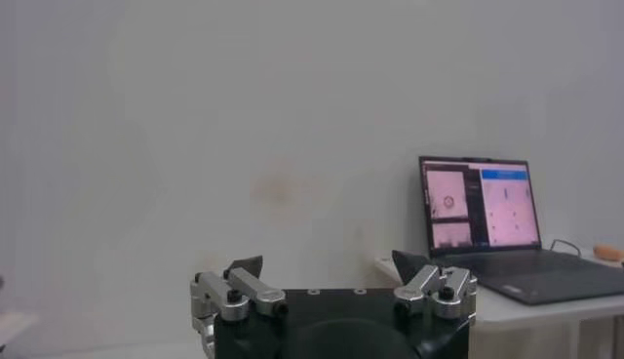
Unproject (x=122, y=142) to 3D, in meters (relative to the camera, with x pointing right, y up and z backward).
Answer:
(-0.386, 0.080, -0.641)

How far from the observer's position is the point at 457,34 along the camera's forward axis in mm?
842

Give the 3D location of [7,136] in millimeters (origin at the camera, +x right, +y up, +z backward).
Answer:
(-567, 87, -590)

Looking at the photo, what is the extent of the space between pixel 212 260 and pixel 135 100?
1.190ft

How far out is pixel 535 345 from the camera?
2.536 feet

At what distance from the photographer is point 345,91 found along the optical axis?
30.05 inches

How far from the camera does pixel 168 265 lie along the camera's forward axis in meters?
0.67

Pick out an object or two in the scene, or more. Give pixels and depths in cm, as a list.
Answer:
- laptop (487, 224): 79.0 cm

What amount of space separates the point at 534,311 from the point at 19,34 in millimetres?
997

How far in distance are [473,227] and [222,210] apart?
0.59m

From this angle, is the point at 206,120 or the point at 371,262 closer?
the point at 206,120

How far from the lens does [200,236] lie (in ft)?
2.24

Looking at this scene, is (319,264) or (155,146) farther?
(319,264)

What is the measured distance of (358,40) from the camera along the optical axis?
30.33 inches

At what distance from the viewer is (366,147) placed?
777mm

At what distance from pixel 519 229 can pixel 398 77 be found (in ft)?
1.61

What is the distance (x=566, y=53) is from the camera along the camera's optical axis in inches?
36.79

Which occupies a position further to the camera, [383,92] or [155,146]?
[383,92]
